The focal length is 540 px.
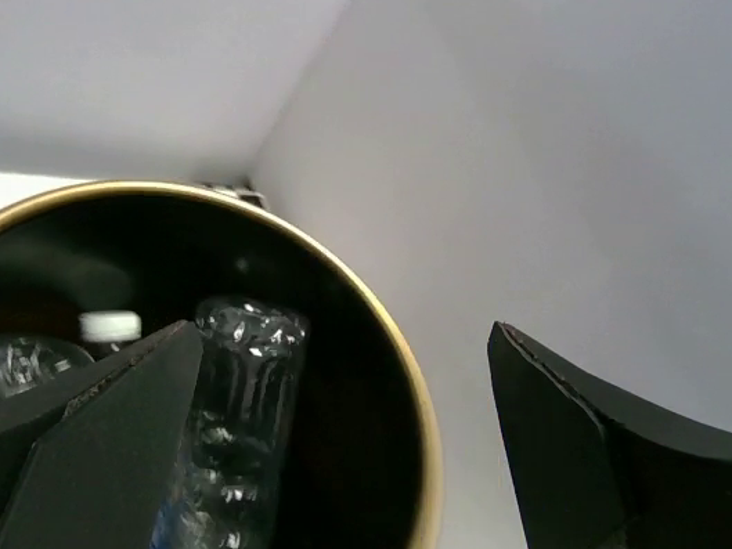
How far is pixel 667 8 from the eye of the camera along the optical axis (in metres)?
0.35

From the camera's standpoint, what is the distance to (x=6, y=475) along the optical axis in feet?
0.23

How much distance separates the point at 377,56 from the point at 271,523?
1.464 ft

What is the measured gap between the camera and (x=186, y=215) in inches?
10.79

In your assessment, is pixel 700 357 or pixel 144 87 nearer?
pixel 700 357

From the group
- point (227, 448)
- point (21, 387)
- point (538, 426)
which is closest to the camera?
point (538, 426)

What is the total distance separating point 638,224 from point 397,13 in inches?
12.29

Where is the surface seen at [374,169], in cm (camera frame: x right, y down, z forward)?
(0.9, -10.8, 55.9)

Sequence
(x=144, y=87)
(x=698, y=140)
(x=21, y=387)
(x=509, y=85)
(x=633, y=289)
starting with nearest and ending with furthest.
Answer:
1. (x=21, y=387)
2. (x=698, y=140)
3. (x=633, y=289)
4. (x=509, y=85)
5. (x=144, y=87)

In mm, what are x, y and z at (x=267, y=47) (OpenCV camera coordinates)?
(-106, -244, 582)

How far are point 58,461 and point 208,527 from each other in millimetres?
207

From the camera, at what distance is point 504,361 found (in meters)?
0.14

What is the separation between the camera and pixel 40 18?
0.46 m

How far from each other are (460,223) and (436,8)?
19.8 cm

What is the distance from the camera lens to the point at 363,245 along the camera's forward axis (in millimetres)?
575

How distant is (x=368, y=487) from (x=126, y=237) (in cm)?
17.3

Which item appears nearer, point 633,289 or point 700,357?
point 700,357

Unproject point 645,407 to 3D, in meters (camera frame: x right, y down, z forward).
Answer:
(0.047, 0.023, 0.091)

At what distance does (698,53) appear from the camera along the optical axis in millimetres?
341

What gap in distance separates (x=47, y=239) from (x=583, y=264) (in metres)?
0.34

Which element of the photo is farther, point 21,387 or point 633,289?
point 633,289

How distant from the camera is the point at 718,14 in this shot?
1.089ft

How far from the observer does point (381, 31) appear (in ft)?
1.79
